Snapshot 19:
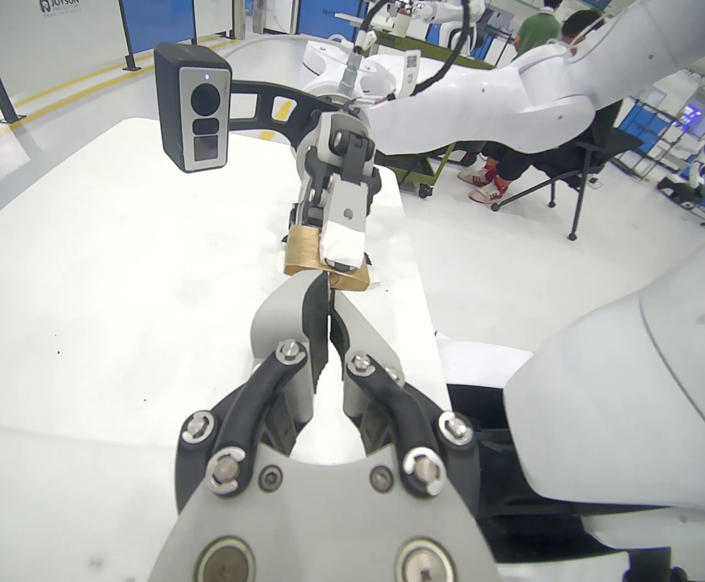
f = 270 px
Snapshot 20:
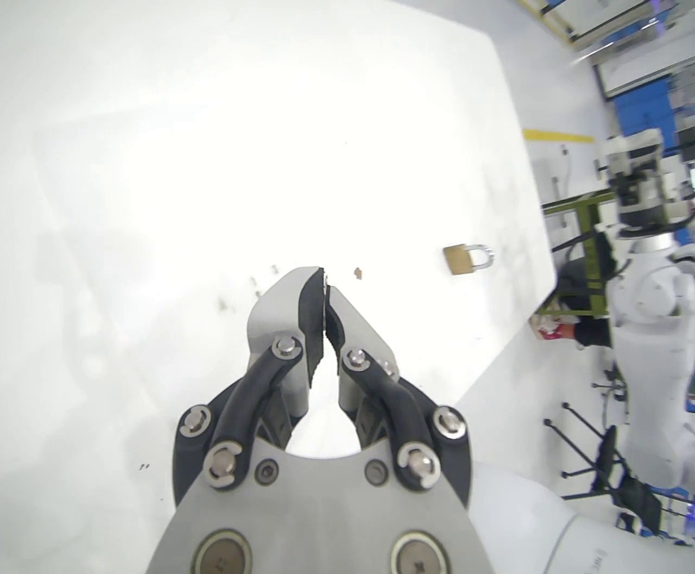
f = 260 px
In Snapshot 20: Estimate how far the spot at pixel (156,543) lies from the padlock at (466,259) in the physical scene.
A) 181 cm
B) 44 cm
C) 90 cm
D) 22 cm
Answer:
B)
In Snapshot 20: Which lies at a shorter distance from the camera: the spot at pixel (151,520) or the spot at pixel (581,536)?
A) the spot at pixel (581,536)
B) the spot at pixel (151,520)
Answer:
B)
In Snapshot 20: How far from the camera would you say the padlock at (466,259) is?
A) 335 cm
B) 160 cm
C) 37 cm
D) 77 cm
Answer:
C)
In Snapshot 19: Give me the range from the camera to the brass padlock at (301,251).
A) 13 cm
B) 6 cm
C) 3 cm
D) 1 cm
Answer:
A)
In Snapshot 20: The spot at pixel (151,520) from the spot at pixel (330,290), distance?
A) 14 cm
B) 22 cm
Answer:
B)
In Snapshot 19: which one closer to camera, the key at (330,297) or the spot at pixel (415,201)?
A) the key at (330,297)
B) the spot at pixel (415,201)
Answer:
A)
